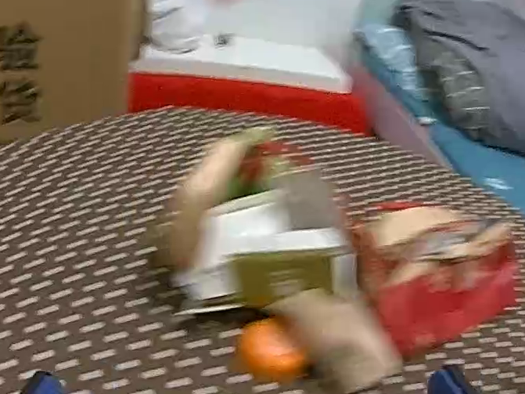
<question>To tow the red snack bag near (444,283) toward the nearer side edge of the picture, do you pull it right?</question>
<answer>yes</answer>
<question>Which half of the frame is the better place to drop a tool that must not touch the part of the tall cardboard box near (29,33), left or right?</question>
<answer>right</answer>
